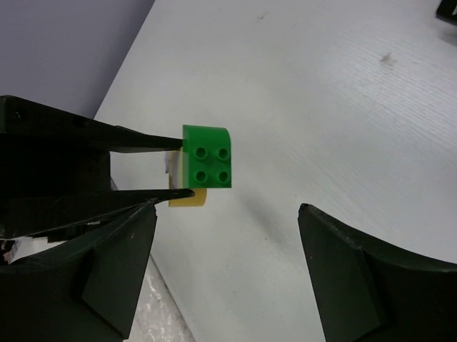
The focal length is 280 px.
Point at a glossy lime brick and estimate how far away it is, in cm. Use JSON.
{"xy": [207, 157], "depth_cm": 19.5}
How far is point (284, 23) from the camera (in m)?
0.382
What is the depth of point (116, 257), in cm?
9.9
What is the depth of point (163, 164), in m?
0.497
